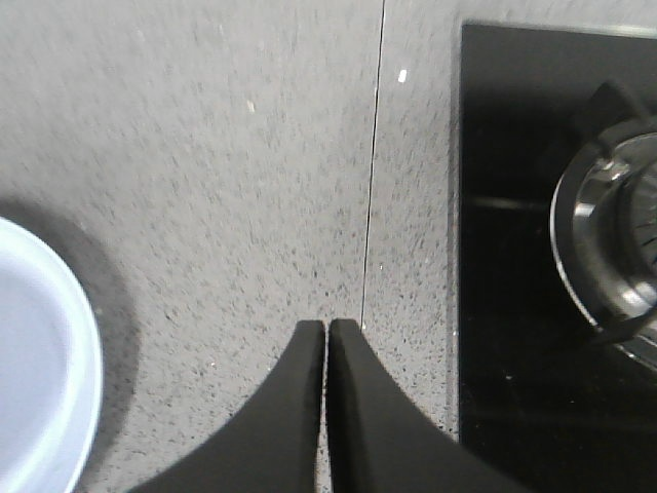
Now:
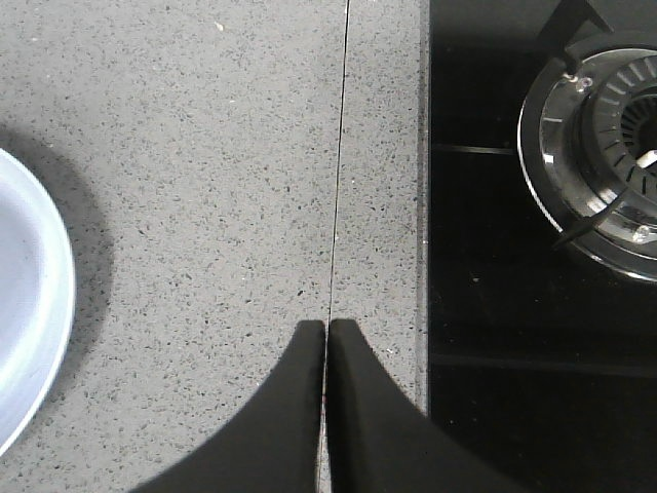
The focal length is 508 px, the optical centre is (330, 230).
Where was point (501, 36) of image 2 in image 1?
[532, 117]
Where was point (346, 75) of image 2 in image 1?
[375, 157]
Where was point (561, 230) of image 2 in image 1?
[596, 324]
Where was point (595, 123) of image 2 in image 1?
[632, 218]
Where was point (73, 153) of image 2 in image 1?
[104, 234]
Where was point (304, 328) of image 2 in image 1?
on the gripper
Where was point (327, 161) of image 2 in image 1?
[355, 246]
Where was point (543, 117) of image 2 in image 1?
[577, 203]
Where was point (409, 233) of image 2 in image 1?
[438, 324]
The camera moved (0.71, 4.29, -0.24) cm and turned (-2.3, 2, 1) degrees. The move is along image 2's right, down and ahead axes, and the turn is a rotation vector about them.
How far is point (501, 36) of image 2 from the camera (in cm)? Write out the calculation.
Same point in image 1: (532, 117)
Lens distortion: small
Without the rotation = (532, 117) rotated by (2.3, -2, -1) degrees = (511, 94)
Parallax in y = 94 - 36 = 58 px
Pixels from centre = 94 - 230 = -136 px
Depth = (focal length * move down - pixels from centre * move ahead) / parallax = (508 * 4.29 - (-136) * (-0.24)) / 58 = (2179.32 - 32.64) / 58 = 2146.68 / 58 = 37.0 cm
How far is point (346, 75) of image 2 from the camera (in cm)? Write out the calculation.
Same point in image 1: (375, 157)
Lens distortion: small
Without the rotation = (375, 157) rotated by (2.3, -2, -1) degrees = (356, 136)
Parallax in y = 136 - 75 = 61 px
Pixels from centre = 136 - 230 = -94 px
Depth = (focal length * move down - pixels from centre * move ahead) / parallax = (508 * 4.29 - (-94) * (-0.24)) / 61 = (2179.32 - 22.56) / 61 = 2156.76 / 61 = 35.4 cm
